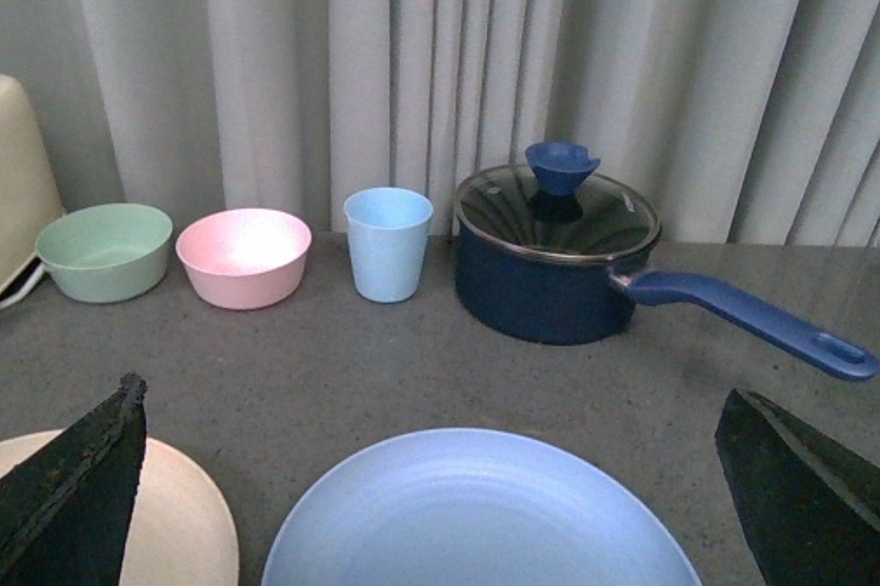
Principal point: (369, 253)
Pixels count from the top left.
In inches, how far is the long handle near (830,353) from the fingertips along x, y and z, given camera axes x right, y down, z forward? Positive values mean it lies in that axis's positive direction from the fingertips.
(10.5, 1.5, 12.1)
